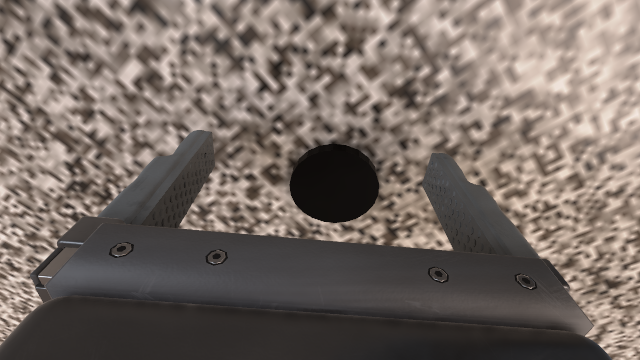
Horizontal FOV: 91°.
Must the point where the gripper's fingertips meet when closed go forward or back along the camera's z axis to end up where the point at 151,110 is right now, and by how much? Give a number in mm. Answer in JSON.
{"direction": "forward", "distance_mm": 19}

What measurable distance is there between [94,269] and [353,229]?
17.7cm

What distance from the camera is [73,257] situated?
2.60 inches

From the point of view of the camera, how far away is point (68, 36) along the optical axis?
16.2 centimetres

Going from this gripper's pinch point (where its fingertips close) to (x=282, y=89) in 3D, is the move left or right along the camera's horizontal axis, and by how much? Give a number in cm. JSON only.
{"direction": "left", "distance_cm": 2.1}

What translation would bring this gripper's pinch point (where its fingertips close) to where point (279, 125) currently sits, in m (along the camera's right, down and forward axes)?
(-0.024, -0.021, 0.019)

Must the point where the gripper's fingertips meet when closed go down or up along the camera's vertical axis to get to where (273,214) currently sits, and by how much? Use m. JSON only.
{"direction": "down", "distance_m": 0.035}

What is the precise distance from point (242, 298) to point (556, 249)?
24.7cm

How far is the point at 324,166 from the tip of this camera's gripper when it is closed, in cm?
2.4

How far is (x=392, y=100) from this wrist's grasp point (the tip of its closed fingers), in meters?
0.05

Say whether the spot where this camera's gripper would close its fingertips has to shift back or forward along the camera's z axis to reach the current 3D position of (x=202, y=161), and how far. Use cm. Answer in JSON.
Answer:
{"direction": "back", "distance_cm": 1.9}

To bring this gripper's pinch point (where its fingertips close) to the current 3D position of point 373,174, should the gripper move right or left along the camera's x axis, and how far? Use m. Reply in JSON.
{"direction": "right", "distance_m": 0.031}

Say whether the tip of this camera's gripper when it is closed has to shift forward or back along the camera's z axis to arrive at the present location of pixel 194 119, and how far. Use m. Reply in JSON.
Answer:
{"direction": "forward", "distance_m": 0.020}

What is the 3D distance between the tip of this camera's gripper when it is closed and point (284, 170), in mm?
44

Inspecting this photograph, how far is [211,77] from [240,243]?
0.408 feet

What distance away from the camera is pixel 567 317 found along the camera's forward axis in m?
0.07

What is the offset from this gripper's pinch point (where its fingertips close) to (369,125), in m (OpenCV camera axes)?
(0.027, -0.020, 0.016)

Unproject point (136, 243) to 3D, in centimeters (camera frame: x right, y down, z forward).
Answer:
(-4.2, 1.4, 7.1)

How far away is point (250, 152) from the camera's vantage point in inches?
7.65

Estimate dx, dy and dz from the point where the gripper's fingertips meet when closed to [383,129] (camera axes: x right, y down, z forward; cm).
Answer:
(3.5, -1.8, 1.7)
